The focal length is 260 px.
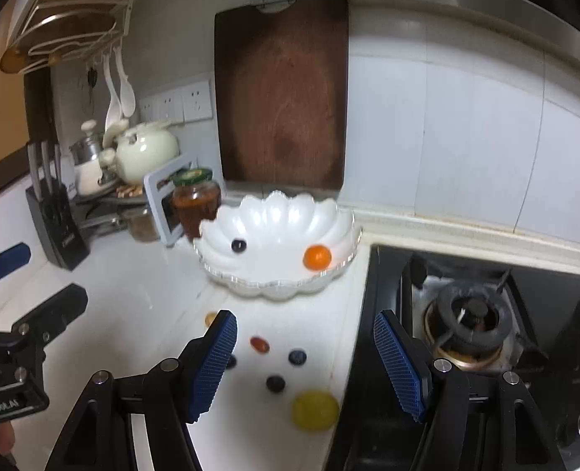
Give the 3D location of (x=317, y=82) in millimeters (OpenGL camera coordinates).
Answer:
(44, 269, -392)

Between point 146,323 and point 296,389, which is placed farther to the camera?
point 146,323

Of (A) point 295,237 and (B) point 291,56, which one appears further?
(A) point 295,237

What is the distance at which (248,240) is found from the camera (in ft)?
1.651

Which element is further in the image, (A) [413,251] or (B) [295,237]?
(B) [295,237]

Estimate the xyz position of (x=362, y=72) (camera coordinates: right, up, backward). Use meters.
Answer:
(0.124, 0.294, -0.379)

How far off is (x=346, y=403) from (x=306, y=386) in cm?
5.1

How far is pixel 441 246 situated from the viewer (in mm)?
469

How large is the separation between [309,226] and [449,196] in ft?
0.978

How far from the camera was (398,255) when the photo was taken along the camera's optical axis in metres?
0.446

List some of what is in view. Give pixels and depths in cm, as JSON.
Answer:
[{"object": "orange fruit", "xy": [317, 257], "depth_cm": 40.5}, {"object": "yellow-green fruit", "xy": [316, 410], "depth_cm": 19.8}, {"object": "white scalloped bowl", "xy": [276, 215], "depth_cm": 54.1}, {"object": "gas stove", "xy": [468, 323], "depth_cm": 25.5}, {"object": "red tomato", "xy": [258, 345], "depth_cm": 30.2}, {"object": "dark grape", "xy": [239, 245], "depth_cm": 46.7}]

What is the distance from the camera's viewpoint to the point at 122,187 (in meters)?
0.516

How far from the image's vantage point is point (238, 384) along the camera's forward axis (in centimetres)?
26.4

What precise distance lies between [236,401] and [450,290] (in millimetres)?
310

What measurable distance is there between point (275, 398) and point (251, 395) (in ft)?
0.092

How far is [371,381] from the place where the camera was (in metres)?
0.251

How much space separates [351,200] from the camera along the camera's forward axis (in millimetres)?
524

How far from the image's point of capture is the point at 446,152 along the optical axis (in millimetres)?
400
